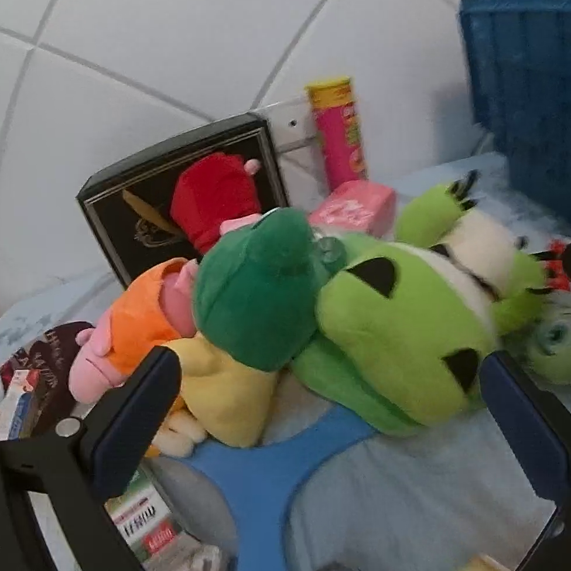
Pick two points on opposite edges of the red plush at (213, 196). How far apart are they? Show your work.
Actual size ≈ 12.6 cm
Edge pixels: (176, 224), (259, 164)
Size in the image = sqrt((259 - 176)^2 + (224 - 164)^2) = 102 px
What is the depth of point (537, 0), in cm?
27.1
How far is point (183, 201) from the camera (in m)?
0.397
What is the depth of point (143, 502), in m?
0.184
